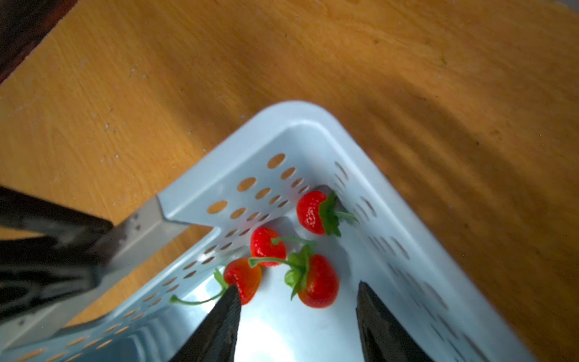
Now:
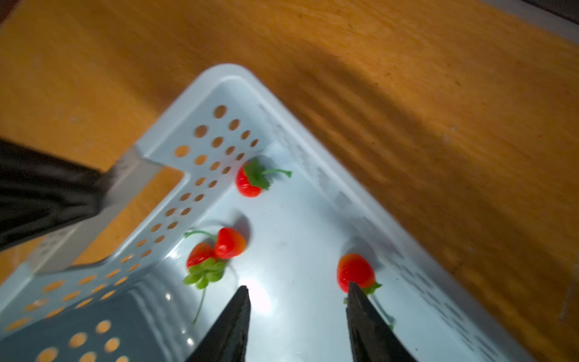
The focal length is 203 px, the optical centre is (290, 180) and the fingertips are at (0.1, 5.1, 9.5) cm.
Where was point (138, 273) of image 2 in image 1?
[143, 319]
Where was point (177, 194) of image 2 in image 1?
[202, 249]
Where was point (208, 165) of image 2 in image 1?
[245, 217]
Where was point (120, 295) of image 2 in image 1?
[119, 341]
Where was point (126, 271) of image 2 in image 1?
[128, 322]
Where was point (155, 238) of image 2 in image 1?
[167, 289]
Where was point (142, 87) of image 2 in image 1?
[180, 102]
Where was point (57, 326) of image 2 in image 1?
out of view
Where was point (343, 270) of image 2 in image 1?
out of view
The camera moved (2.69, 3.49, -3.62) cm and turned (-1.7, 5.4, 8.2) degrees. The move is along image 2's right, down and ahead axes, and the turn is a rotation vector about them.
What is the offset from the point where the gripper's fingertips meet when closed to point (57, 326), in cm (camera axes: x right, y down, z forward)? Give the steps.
Same point in image 1: out of view, so can't triangulate
Estimated depth ≈ 13.4 cm
Right of the camera ≈ -15.4 cm
Down from the camera ≈ 9.0 cm
From the fingertips = (right, down, depth) − fingertips = (-15.4, 9.0, 13.4) − (0.1, 5.1, 9.5) = (-15.5, 3.9, 3.9) cm
Is that point where the fingertips would close? no
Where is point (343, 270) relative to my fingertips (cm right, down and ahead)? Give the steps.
Same point in image 1: out of view, so can't triangulate
Estimated depth ≈ 14.3 cm
Right of the camera ≈ 3.7 cm
Down from the camera ≈ 5.9 cm
From the fingertips = (right, down, depth) − fingertips = (3.7, 5.9, 14.3) − (0.1, 5.1, 9.5) = (3.6, 0.8, 4.8) cm
Is that point where the fingertips would close? no
